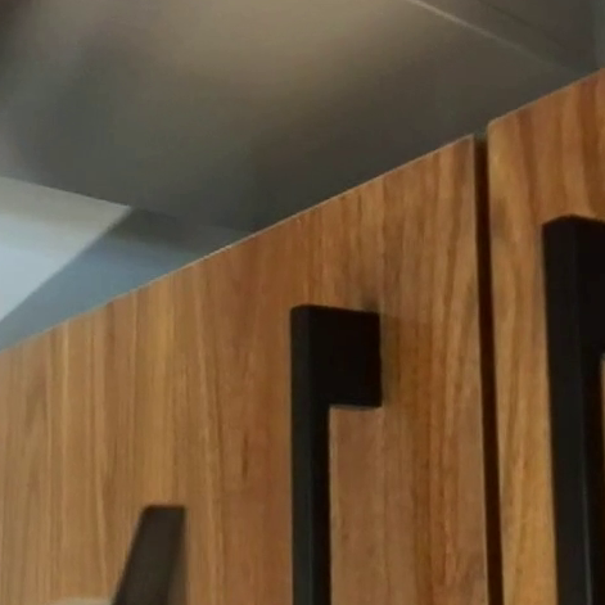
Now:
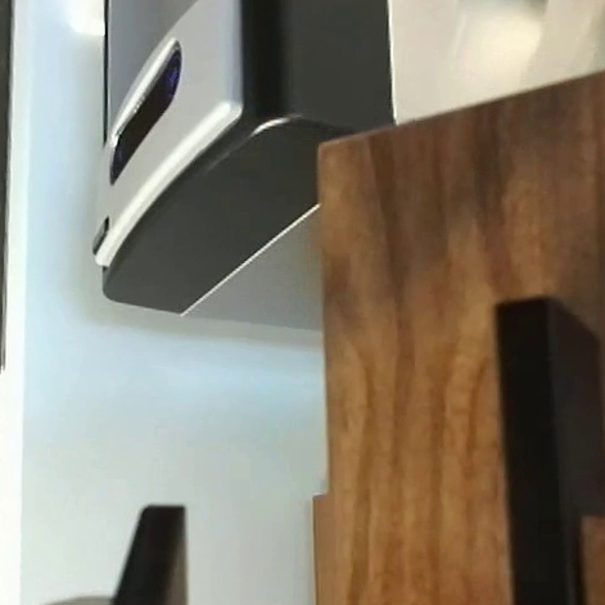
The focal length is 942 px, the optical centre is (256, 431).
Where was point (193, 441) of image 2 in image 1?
out of view
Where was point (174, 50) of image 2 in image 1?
out of view
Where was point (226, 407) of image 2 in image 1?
out of view
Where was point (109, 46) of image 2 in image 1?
out of view
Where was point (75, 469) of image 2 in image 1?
out of view
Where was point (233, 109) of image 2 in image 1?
out of view
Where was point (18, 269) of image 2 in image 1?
out of view
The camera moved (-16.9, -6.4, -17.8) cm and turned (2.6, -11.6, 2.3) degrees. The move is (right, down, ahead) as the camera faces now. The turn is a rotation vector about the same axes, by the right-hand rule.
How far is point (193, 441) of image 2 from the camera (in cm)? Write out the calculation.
In image 1: out of view, so can't triangulate
Depth by eye ~ 98.2 cm
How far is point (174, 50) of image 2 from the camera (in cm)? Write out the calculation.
In image 1: out of view, so can't triangulate
Depth by eye ~ 63.0 cm
